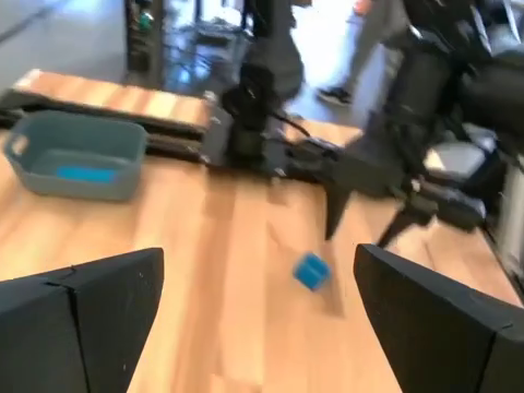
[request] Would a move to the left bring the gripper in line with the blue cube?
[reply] no
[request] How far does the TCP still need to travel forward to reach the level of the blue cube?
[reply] 24.5 cm more.
